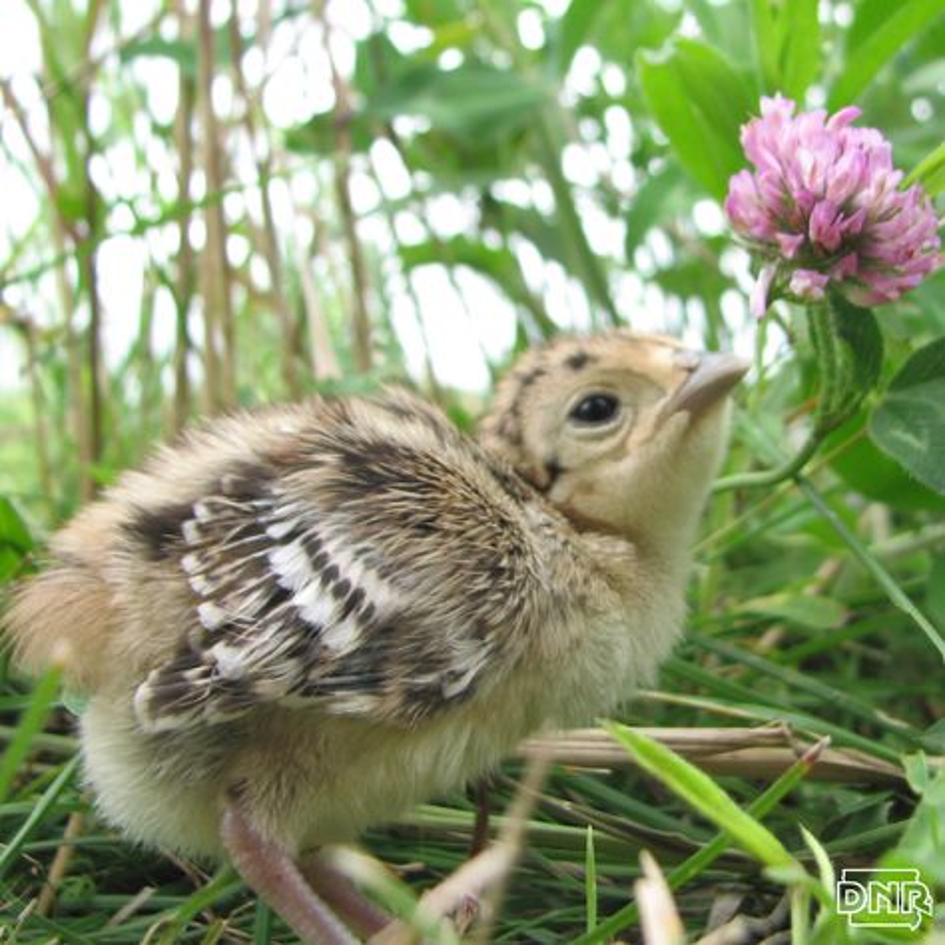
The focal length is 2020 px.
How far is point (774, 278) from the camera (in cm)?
24.4
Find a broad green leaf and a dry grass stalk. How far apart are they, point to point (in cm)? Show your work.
Broad green leaf: pixel (702, 796), depth ≈ 21.0 cm
Dry grass stalk: pixel (718, 754), depth ≈ 26.1 cm
Difference across the image ≈ 0.8 cm
Depth difference = 26.1 - 21.0 = 5.1 cm
Total distance = sqrt(difference across the image^2 + depth difference^2) = sqrt(0.8^2 + 5.1^2) = 5.2 cm
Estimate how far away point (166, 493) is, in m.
0.25
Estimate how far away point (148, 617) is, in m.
0.24
